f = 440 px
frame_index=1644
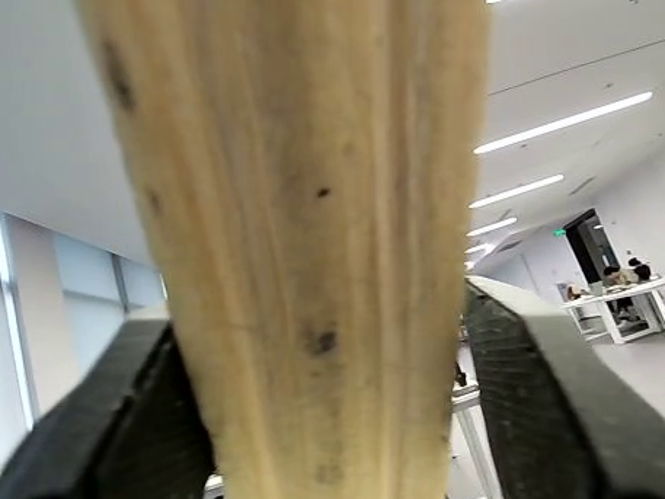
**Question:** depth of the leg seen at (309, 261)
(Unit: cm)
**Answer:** 5.9 cm

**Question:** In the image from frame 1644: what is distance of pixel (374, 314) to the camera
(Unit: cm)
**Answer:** 6.3 cm

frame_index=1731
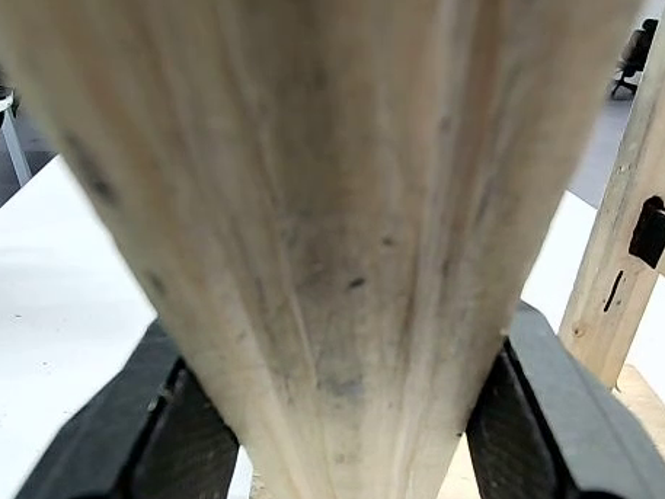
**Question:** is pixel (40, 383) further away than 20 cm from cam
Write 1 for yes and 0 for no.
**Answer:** 1

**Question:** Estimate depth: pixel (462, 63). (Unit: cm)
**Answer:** 3.7 cm

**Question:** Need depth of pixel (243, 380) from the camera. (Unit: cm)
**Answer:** 6.1 cm

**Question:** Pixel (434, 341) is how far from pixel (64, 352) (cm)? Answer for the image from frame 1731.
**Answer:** 31.4 cm

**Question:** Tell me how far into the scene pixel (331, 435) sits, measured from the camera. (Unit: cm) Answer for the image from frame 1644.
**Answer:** 7.0 cm

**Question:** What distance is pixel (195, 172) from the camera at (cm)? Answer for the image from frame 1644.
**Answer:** 5.5 cm

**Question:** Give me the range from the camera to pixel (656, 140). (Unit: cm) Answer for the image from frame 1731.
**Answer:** 19.0 cm

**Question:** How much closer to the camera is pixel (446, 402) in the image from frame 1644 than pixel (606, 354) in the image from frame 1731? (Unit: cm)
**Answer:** 17.5 cm

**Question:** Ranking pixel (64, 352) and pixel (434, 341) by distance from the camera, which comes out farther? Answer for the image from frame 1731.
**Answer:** pixel (64, 352)

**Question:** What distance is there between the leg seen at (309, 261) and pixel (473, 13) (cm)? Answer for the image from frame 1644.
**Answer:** 3.6 cm

